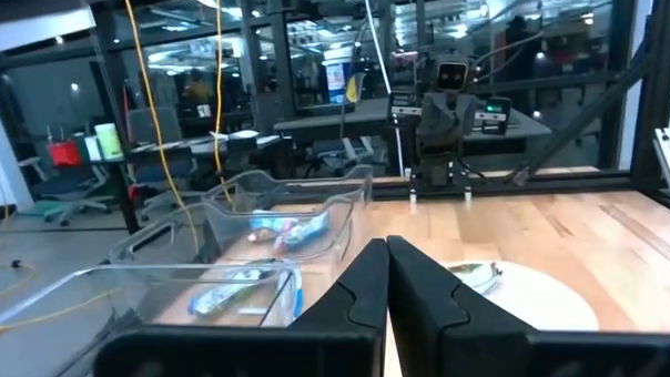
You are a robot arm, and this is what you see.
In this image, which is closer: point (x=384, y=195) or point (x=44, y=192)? Point (x=384, y=195)
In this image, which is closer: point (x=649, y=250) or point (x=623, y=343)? Point (x=623, y=343)
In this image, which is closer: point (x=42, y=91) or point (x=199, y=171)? Point (x=199, y=171)
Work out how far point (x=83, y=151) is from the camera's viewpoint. 8.0 feet
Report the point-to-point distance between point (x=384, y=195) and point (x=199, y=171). 5.9 feet
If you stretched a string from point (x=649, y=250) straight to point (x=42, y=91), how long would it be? 17.5 feet
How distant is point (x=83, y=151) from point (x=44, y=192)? 9.3 feet
